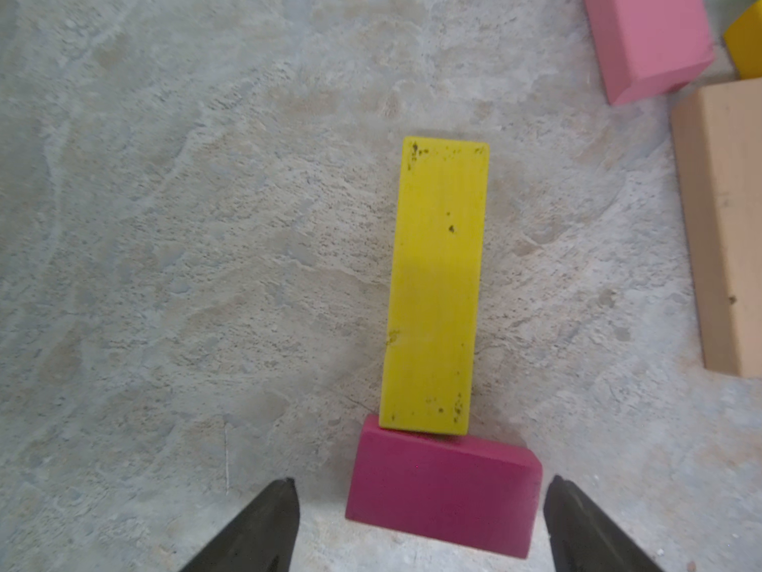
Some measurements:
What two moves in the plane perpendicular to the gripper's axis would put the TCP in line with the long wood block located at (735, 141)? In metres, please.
Right 0.099 m, up 0.081 m.

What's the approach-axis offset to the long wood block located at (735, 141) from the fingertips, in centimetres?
5.4 cm.

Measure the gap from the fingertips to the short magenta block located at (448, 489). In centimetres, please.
0.9 cm.

